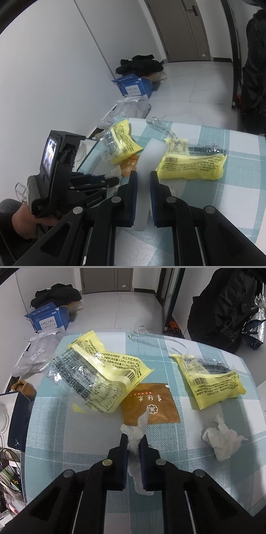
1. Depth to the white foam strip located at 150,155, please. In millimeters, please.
Somewhere near 130 mm.
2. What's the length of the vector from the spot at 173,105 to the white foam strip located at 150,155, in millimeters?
Approximately 1035 mm.
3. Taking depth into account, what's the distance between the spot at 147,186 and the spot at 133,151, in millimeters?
They're about 160 mm apart.
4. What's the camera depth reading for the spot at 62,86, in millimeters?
I'd say 847 mm.
